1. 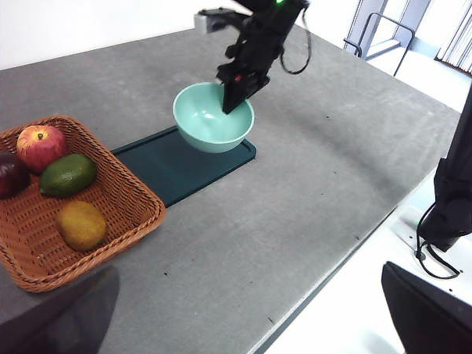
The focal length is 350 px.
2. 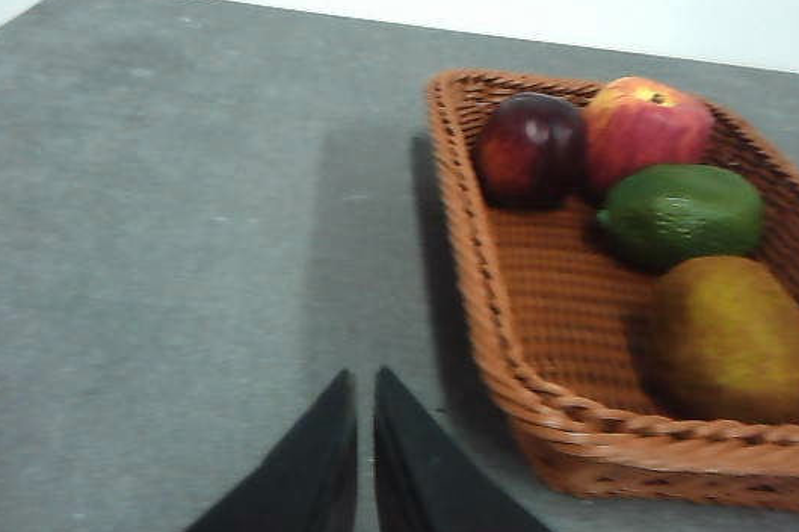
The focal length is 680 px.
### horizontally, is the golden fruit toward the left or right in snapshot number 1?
Left

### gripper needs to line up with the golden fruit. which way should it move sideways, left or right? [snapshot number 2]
Right

